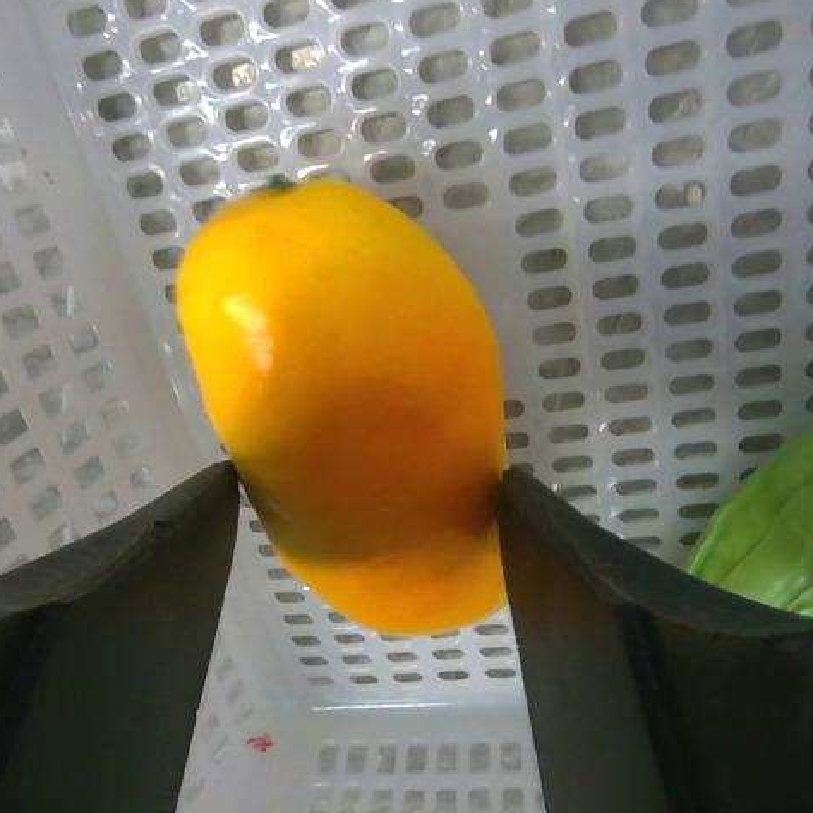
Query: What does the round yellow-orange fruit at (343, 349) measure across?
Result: Best guess: 5.9 centimetres.
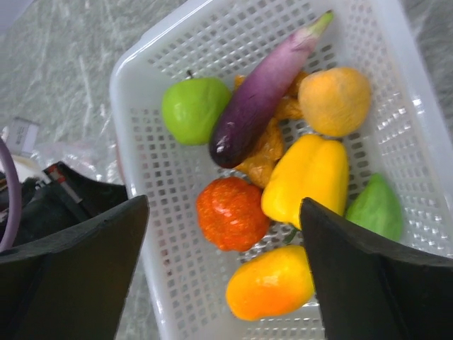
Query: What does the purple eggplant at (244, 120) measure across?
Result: Best guess: 3.7 centimetres.
